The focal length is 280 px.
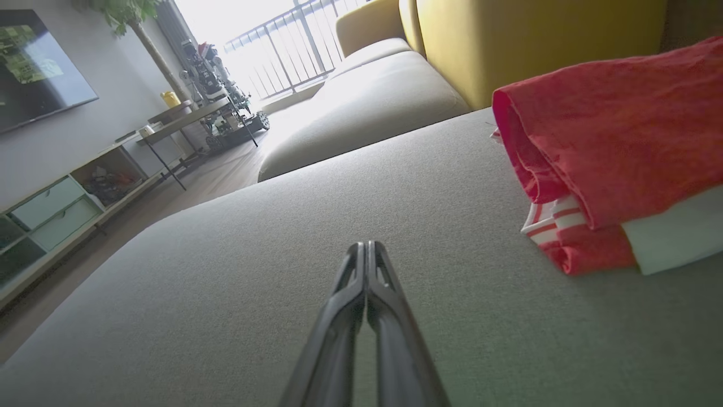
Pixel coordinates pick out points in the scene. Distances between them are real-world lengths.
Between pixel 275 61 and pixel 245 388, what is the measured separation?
4350 mm

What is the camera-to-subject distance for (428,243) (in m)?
0.223

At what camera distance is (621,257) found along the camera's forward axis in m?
0.161

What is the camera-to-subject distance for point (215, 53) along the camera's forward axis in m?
3.034

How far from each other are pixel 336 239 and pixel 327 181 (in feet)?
0.457

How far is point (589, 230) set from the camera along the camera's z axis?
170mm

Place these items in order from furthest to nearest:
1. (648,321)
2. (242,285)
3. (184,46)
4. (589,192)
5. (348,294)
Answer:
1. (184,46)
2. (242,285)
3. (589,192)
4. (648,321)
5. (348,294)

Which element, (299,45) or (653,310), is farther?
(299,45)

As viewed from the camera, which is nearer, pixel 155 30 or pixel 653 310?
pixel 653 310

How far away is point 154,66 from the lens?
303.2 cm

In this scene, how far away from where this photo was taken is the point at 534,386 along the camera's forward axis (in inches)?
5.44

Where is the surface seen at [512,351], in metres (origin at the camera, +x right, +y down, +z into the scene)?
(0.083, 0.069, 0.152)

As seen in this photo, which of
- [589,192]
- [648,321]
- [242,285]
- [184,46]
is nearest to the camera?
[648,321]

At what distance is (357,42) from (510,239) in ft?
9.489

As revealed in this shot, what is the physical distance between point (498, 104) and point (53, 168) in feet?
9.970

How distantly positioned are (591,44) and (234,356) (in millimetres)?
691

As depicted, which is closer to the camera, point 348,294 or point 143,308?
point 348,294

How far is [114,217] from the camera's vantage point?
2.384m

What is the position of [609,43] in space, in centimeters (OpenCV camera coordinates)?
(42.5, -31.5, 45.6)

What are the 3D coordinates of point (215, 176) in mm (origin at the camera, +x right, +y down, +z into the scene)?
(-1175, -401, 2215)

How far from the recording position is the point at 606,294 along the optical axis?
0.503ft

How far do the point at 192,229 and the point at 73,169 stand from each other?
2284 mm

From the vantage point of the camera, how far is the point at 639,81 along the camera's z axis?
0.177 m
